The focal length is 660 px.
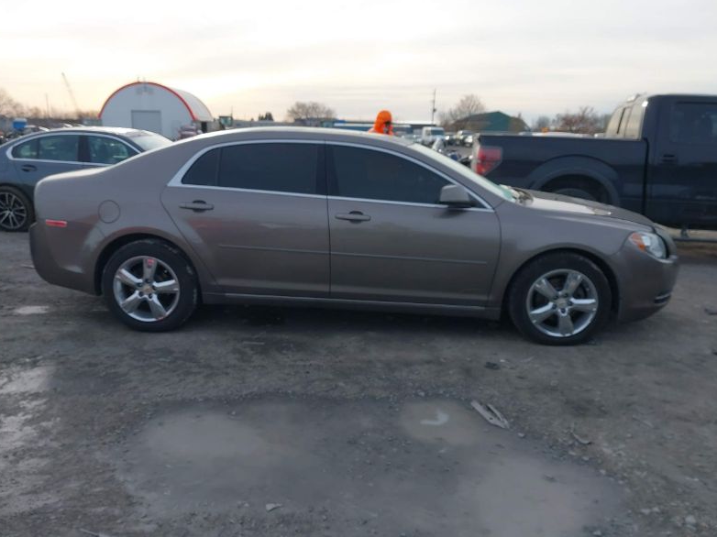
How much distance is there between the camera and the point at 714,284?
7241 mm

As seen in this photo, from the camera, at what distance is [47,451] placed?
3.41 meters

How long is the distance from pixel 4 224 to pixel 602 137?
8.34m

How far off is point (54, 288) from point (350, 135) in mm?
3369

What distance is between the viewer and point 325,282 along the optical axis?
5.05 m

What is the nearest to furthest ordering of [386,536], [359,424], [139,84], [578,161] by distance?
[386,536] → [359,424] → [578,161] → [139,84]

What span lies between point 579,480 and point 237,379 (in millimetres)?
2189

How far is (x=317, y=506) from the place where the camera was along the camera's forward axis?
9.74ft

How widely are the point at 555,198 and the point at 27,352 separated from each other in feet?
14.5

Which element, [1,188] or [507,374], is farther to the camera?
[1,188]

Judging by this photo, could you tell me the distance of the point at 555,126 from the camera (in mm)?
44474

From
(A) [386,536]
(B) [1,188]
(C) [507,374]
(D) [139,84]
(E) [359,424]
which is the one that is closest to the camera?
(A) [386,536]

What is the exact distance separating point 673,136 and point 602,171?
0.99 meters

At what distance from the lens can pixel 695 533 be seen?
2837 mm

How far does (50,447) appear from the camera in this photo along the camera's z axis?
3.44m

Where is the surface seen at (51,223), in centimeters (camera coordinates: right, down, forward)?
(-242, -36, 519)

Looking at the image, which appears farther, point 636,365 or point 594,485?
point 636,365

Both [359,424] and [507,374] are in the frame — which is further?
[507,374]

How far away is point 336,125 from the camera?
32.4 metres

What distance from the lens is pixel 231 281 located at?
16.8 ft

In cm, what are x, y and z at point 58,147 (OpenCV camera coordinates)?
(-433, -174, 948)

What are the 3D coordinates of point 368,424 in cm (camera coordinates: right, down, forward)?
(5, 89, 373)

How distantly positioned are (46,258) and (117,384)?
1.66m
